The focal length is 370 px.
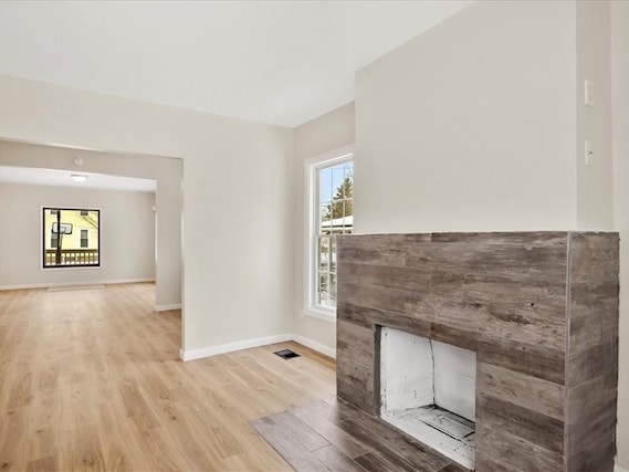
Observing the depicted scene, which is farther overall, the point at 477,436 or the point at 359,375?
the point at 359,375

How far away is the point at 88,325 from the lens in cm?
553

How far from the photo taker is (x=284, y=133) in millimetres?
4682

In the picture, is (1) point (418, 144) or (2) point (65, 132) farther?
(2) point (65, 132)

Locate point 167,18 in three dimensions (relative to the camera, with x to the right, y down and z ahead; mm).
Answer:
(-928, -1377, 2363)

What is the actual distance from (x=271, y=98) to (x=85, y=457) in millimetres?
3222

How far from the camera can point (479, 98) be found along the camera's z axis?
7.15 ft

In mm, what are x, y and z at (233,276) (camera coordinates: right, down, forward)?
(-936, 476, 4334)

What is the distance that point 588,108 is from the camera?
1815 mm

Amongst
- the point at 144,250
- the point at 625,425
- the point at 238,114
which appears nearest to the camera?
the point at 625,425

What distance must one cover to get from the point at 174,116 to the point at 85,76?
87cm

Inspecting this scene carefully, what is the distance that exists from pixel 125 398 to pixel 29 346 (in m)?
2.32

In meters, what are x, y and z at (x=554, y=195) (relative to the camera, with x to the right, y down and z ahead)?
(1.19, -0.20, 1.83)

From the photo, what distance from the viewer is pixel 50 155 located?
5.56m

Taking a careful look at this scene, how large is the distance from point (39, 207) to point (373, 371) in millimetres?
10106

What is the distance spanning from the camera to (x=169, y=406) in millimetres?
2936

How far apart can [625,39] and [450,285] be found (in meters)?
1.58

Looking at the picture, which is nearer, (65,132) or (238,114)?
(65,132)

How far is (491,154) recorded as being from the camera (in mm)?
2105

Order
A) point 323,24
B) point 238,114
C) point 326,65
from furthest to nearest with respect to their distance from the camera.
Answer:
point 238,114 → point 326,65 → point 323,24

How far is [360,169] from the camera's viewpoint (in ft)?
10.1

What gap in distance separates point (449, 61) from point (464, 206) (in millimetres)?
943

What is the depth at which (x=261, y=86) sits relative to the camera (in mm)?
3427
